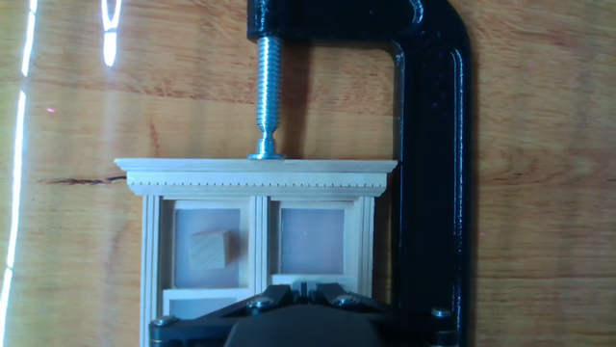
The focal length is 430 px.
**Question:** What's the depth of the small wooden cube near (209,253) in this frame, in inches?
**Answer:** 9.9 inches

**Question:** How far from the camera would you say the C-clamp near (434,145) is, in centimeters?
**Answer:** 26.4 centimeters

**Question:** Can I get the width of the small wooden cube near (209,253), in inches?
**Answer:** 0.8 inches

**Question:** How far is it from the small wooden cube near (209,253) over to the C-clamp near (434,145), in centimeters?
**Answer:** 14.8 centimeters

